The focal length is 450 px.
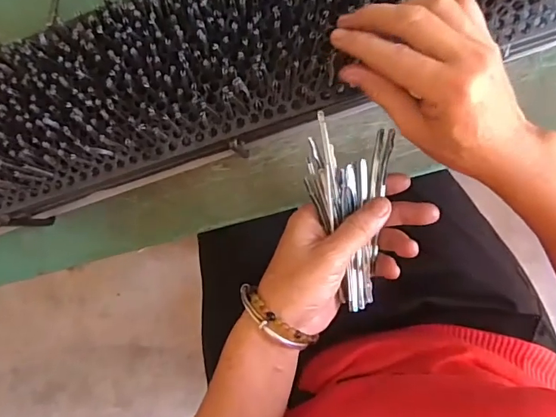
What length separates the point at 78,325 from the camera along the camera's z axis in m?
1.099

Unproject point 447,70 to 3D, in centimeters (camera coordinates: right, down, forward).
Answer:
(9.4, -7.7, 26.0)

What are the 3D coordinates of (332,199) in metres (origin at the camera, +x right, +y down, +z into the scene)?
(0.039, -0.007, 0.326)

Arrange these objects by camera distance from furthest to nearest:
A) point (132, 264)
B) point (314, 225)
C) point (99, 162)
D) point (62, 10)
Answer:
point (132, 264) > point (62, 10) > point (99, 162) > point (314, 225)

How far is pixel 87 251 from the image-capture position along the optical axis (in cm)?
47.3

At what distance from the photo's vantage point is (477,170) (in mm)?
294

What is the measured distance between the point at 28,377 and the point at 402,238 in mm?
1167

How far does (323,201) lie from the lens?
0.320m

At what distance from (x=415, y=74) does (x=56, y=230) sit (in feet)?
1.274

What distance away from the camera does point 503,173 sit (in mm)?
289

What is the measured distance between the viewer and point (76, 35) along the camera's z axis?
0.338 metres

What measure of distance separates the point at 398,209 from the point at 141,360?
95.3cm

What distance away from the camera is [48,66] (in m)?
0.336

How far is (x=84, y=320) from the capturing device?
1095 millimetres

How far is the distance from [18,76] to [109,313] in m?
0.854

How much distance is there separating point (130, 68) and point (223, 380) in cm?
24.2

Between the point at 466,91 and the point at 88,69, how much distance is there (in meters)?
0.263

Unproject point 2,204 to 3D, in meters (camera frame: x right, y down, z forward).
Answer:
(-0.241, -0.004, 0.378)

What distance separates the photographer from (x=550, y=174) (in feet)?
0.956

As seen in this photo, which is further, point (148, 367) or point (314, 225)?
point (148, 367)

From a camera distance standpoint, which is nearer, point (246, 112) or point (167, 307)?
point (246, 112)

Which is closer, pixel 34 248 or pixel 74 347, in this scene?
pixel 34 248

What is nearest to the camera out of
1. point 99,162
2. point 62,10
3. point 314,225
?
point 314,225
